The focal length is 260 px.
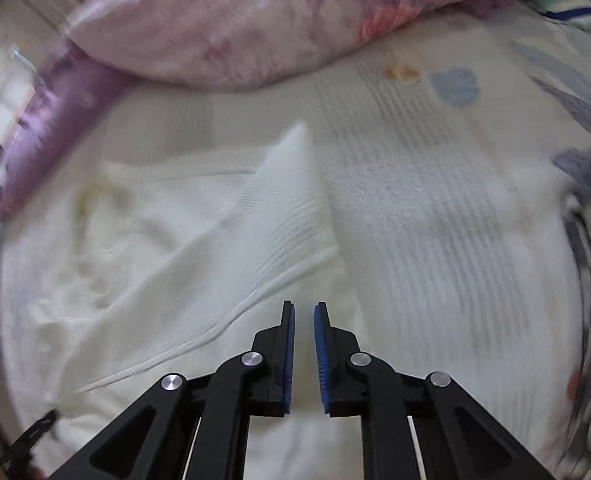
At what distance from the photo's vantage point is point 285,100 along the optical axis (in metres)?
0.25

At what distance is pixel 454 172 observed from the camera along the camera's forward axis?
0.616 feet

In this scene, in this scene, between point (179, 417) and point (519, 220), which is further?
point (519, 220)

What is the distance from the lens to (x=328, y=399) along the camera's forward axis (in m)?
0.06

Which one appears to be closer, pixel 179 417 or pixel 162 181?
pixel 179 417

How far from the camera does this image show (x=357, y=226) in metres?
0.19

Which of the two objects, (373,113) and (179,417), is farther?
(373,113)

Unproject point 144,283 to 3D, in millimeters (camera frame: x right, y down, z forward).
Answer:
(-139, 39, 207)

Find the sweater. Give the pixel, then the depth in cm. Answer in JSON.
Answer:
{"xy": [199, 232], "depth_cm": 21.6}

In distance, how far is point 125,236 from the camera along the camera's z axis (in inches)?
9.79

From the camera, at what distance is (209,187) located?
0.23 m

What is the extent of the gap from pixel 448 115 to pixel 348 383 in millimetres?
256

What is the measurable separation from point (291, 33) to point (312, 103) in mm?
89

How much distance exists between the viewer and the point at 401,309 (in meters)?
0.17

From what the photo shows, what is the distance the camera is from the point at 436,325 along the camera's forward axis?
16.2 centimetres

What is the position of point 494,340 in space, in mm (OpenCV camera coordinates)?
(154, 77, 146)

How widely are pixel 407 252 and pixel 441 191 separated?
0.204 ft

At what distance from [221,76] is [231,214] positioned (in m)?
0.17
